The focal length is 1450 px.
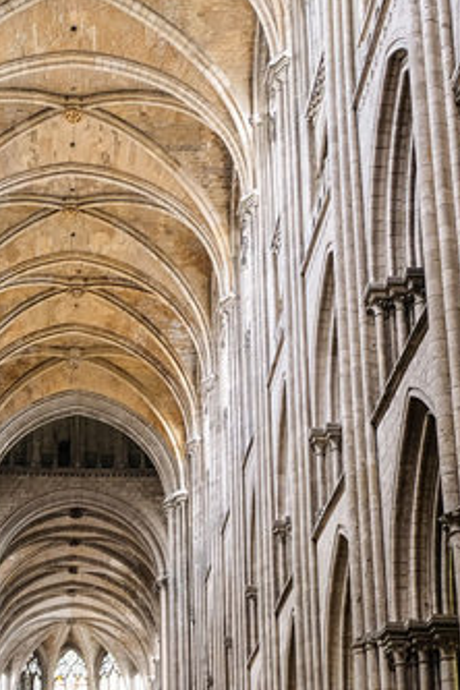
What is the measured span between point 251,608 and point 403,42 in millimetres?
20219

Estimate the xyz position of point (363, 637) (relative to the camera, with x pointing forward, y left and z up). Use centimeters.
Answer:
(1976, -181, -397)

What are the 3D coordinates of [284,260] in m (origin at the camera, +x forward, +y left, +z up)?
(28.76, -1.06, 1.65)

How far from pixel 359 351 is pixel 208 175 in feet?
68.5

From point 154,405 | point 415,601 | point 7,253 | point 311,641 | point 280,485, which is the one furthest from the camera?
point 154,405

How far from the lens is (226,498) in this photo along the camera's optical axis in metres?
40.9

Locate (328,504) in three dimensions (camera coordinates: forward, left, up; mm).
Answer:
(24553, -1649, -2692)

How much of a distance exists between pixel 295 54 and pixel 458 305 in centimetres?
1530

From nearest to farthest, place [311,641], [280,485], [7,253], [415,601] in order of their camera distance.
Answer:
[415,601] → [311,641] → [280,485] → [7,253]

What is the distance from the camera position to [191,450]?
2018 inches

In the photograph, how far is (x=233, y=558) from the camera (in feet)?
127

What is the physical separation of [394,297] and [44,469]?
43503mm

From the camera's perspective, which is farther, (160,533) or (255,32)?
(160,533)

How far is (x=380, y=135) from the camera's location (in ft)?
67.2

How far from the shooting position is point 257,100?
3489 centimetres

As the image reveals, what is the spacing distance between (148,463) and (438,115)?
47504mm

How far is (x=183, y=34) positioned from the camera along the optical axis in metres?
35.4

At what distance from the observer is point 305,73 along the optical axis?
1133 inches

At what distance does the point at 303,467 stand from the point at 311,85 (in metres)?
7.08

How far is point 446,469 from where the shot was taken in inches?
576

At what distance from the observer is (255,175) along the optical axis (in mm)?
34345

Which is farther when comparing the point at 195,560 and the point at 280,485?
the point at 195,560

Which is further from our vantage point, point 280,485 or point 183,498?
point 183,498
